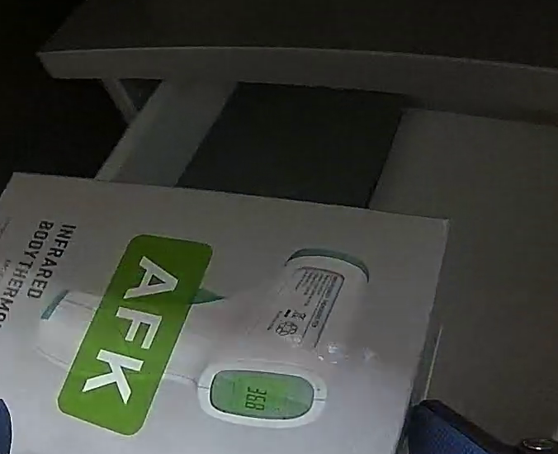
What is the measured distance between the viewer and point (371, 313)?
0.138 metres

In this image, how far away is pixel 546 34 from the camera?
10.38 inches

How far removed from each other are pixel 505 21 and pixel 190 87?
26.0 centimetres

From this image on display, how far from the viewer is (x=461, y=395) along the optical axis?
1.061 feet

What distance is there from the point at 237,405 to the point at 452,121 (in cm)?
36.1

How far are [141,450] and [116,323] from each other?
0.035 metres

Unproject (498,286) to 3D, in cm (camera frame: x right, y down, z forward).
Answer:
(13.4, 3.4, 35.8)

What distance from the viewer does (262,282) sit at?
14.8 centimetres

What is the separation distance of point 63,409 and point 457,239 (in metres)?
0.298

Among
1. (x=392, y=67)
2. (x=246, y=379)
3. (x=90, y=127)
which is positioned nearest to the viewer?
(x=246, y=379)

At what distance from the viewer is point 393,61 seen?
0.285 meters

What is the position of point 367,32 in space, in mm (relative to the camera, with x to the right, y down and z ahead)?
(46, -97, 297)

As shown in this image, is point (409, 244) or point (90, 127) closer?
point (409, 244)

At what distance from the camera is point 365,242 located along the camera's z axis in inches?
5.90

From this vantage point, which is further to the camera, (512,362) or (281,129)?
(281,129)

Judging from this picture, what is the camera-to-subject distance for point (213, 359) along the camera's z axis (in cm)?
13.9

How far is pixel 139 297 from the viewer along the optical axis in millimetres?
153

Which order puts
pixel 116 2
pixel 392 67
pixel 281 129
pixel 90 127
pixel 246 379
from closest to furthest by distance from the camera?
1. pixel 246 379
2. pixel 392 67
3. pixel 116 2
4. pixel 281 129
5. pixel 90 127

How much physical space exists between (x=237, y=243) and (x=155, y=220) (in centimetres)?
2.6

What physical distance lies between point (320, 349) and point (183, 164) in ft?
1.164

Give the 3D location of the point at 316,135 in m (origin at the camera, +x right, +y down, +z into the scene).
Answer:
(0.029, -0.068, 0.460)

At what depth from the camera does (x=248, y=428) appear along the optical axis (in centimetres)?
12.7

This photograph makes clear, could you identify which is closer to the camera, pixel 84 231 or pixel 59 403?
pixel 59 403
